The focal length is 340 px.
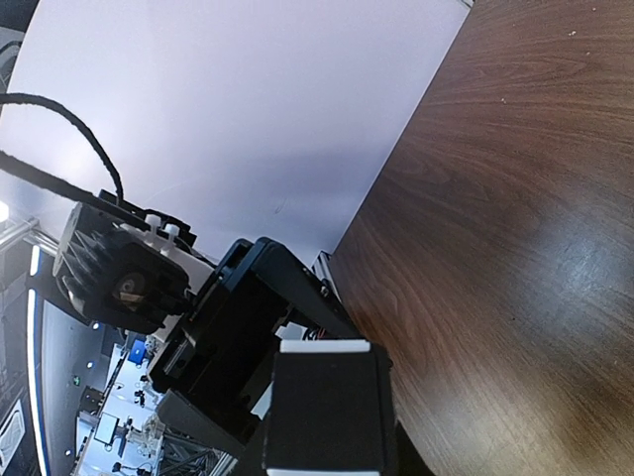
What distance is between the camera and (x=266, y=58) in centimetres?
62.4

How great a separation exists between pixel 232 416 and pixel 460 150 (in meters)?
0.442

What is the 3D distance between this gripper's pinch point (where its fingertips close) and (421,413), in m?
0.270

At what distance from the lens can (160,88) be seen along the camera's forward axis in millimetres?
611

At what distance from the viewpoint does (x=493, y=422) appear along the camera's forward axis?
0.742 feet

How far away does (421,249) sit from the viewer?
17.43 inches

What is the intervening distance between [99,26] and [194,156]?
396mm

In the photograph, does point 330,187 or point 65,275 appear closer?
point 65,275

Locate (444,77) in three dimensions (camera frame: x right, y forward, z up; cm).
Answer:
(24.1, 58.2, 31.1)

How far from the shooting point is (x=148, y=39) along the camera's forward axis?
0.567m

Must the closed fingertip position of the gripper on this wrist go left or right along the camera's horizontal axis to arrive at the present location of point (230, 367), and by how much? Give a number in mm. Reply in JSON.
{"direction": "left", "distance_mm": 52}

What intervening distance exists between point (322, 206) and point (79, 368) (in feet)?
15.915

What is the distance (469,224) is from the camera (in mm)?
370

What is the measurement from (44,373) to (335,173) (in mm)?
4440

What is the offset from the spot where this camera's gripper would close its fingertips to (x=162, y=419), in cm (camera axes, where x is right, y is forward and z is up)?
(-8.1, 4.5, -3.7)

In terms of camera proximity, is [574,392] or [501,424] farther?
[501,424]

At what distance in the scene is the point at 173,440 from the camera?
8.947 ft

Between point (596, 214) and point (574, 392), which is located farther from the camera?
point (596, 214)

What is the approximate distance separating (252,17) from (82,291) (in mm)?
686

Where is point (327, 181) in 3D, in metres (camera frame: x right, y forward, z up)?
(0.012, 0.733, 0.119)

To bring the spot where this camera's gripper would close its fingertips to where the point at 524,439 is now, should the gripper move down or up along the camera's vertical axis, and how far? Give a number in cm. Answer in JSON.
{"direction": "down", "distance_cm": 10.2}

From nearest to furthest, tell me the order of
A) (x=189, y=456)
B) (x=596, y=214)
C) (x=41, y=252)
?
1. (x=596, y=214)
2. (x=41, y=252)
3. (x=189, y=456)

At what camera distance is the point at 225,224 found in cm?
73.8

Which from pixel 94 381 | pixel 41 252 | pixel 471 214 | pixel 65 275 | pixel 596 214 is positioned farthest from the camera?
pixel 94 381

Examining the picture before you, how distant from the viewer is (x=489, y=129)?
39.7cm

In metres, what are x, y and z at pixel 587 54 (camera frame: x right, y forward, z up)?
(0.303, 0.259, 0.207)

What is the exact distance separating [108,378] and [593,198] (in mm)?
4972
